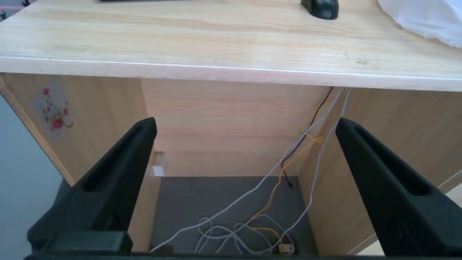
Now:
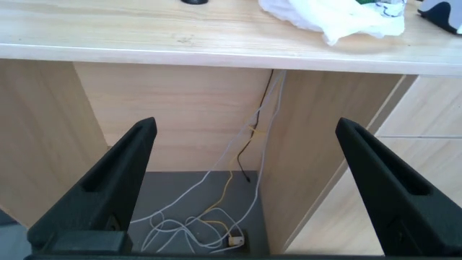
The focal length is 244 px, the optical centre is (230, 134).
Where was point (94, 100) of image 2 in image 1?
[152, 107]
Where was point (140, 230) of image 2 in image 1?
[190, 237]
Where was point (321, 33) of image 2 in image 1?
out of view
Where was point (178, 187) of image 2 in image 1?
[222, 193]
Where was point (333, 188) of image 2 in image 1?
hidden
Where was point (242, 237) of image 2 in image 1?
[292, 245]
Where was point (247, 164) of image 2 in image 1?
[290, 169]
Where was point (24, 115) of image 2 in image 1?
[112, 125]
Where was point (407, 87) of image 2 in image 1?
out of view
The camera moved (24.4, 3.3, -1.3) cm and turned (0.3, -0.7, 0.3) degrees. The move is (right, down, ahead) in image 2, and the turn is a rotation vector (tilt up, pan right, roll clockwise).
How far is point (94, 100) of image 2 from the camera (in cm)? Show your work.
Match in image 1: (152, 107)
Lens distortion: small
With the camera's turn undone = (152, 107) rotated by (-0.3, 0.7, -0.3) degrees = (155, 109)
Shift in x = 155 - 94 = 61 px
Pixels from centre = 155 - 230 = -75 px
Depth = (focal length * move right - pixels from centre * move ahead) / shift = (244 * 24.4 - (-75) * (-1.3)) / 61 = (5953.6 - 97.5) / 61 = 5856.1 / 61 = 96.0 cm
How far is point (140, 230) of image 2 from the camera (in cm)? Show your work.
Match in image 1: (190, 237)
Lens distortion: small
With the camera's turn undone = (190, 237) rotated by (-0.3, 0.7, -0.3) degrees = (194, 239)
Shift in x = 194 - 140 = 54 px
Pixels from centre = 194 - 230 = -36 px
Depth = (focal length * move right - pixels from centre * move ahead) / shift = (244 * 24.4 - (-36) * (-1.3)) / 54 = (5953.6 - 46.8) / 54 = 5906.8 / 54 = 109.4 cm
